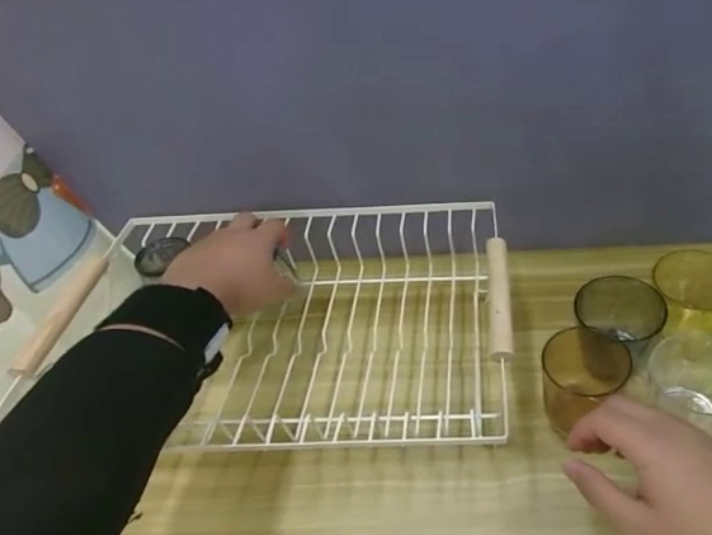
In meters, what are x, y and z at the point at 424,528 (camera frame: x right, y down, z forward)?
(0.058, 0.236, 0.507)

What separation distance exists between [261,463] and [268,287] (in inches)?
7.34

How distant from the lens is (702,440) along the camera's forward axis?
33.3cm

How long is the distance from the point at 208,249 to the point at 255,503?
0.807 feet

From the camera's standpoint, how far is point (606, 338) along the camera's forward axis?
0.496 m

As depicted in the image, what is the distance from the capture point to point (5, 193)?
0.608 m

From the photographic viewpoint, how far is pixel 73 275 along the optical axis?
0.654 metres

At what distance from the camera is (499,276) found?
511 millimetres

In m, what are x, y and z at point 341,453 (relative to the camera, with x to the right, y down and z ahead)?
(-0.010, 0.186, 0.569)

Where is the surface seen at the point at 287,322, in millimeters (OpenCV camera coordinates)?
(-67, 61, 646)

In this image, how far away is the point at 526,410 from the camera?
55.9 centimetres

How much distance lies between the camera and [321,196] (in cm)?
67.1

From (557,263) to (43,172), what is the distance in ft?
1.816

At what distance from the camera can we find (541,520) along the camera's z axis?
0.486m

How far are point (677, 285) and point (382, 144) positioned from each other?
0.360m

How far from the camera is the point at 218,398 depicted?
63.1cm
